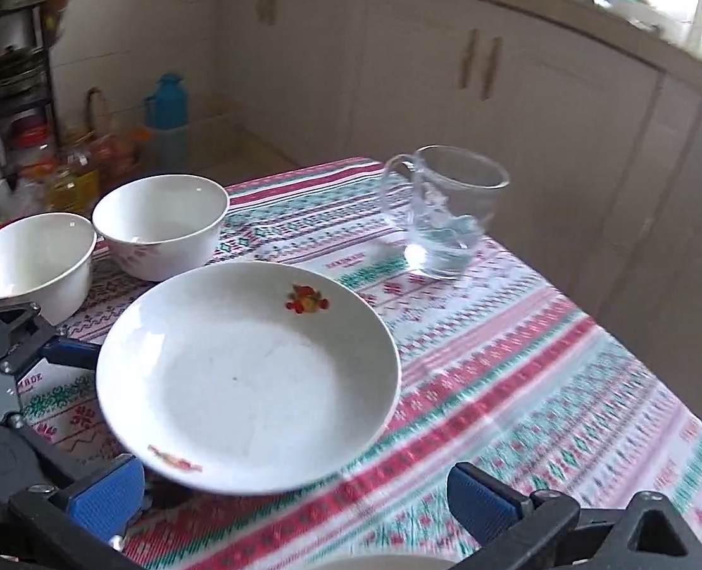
The distance from the camera to the point at (194,478) comes out to 203 millimeters.
The depth of the point at (242,198) is 471 millimeters.
Taking depth into account, the point at (242,198) and the point at (564,305) are 330 millimeters apart.
The point at (227,108) lies at roughly 1732 millimeters from the camera.
